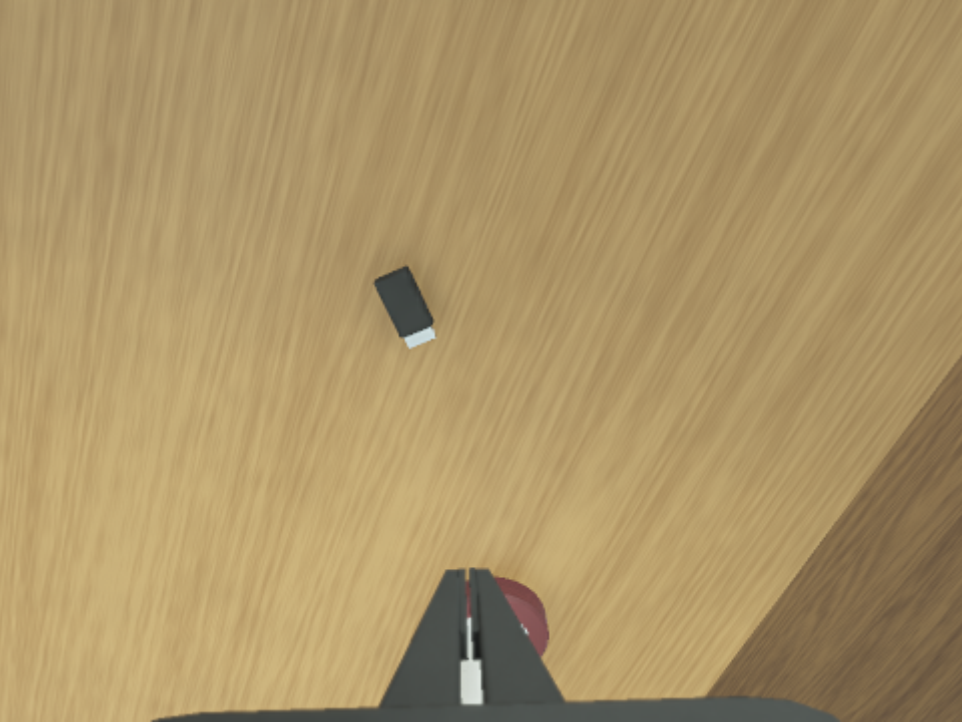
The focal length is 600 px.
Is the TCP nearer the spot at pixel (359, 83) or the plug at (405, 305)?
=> plug at (405, 305)
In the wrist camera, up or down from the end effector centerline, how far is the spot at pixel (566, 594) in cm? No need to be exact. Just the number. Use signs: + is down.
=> 26
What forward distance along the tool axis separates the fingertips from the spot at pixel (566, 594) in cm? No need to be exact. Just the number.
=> 25
